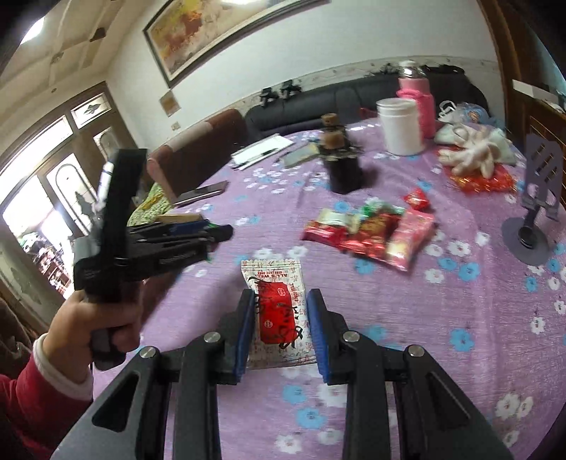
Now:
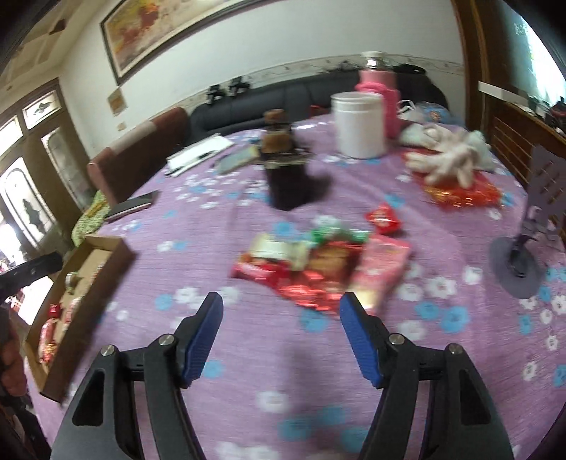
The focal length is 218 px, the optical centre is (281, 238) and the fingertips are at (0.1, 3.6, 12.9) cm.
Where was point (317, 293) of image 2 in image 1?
[366, 245]
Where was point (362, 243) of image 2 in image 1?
[400, 215]
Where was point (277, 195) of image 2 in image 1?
[335, 183]
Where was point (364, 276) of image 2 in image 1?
[400, 235]
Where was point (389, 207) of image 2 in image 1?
[421, 190]
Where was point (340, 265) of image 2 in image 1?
[383, 228]
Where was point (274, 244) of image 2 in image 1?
[335, 215]
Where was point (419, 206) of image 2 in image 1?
[446, 191]
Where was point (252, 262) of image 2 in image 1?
[318, 226]
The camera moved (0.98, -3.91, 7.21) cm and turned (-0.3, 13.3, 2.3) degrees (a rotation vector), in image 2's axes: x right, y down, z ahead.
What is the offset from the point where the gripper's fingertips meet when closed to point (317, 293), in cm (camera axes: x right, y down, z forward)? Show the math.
Match in image 1: (366, 245)
Lens distortion: small
Corrected for the turn = (366, 245) rotated by (0.3, -13.3, -2.3) degrees = (312, 241)
Disparity in y = 241 − 293 = -52 px
Pixels from centre = 241 − 238 = 3 px
Depth = (focal length × move down − pixels from centre × move ahead) ÷ disparity = (218 × (-3.91) − 3 × 7.21) ÷ (-52) = (-852.38 − 21.63) ÷ (-52) = -874.01 ÷ (-52) = 16.8 cm
Right of the camera ≈ 2.8 cm
Down from the camera ≈ 4.4 cm
Offset = (right, down, depth) − fingertips = (2.8, 4.4, 16.8) − (0.1, 3.6, 12.9) = (2.7, 0.8, 3.9) cm
Between the fingers? no
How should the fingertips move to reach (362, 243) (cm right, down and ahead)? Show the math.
Match in image 1: (400, 215)
Lens distortion: too large to triangulate
Estimated depth ≈ 19.3 cm
Right of the camera ≈ 7.5 cm
Down from the camera ≈ 0.5 cm
Offset = (right, down, depth) − fingertips = (7.5, 0.5, 19.3) − (0.1, 3.6, 12.9) = (7.4, -3.1, 6.4) cm
Between the fingers? no
